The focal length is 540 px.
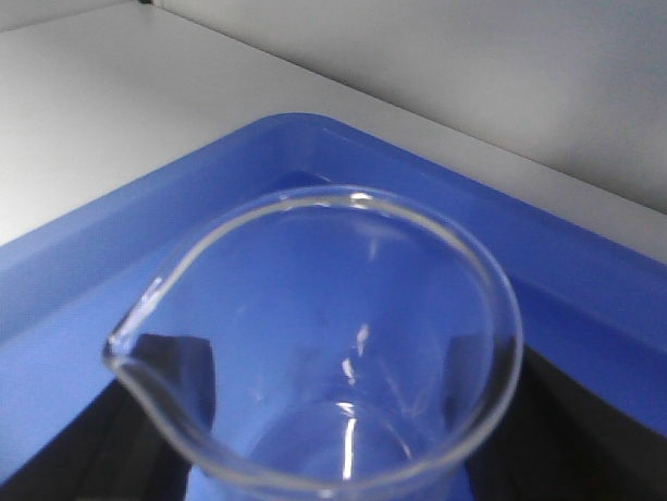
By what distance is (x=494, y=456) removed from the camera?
0.08 metres

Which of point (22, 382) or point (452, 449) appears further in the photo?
point (22, 382)

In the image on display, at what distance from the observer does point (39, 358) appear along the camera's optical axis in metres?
0.22

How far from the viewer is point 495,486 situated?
8.3 cm

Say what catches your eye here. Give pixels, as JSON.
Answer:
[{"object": "beaker", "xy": [331, 350]}]

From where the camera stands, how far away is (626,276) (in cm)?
25.1

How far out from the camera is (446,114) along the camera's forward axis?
0.40 m

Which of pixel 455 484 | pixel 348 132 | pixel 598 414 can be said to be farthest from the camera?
pixel 348 132

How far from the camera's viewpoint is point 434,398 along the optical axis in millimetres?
110

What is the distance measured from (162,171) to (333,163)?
3.87 inches

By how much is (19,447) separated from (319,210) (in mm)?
152

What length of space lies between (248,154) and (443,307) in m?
0.21

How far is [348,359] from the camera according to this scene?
0.417 ft

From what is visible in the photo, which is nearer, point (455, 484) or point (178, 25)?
point (455, 484)

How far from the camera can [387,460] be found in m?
0.12

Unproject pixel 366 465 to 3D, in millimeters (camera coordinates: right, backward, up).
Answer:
(8, -129, -50)

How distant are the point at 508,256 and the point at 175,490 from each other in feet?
0.73

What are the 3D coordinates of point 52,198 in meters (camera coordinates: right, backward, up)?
(-0.155, -0.298, 0.029)
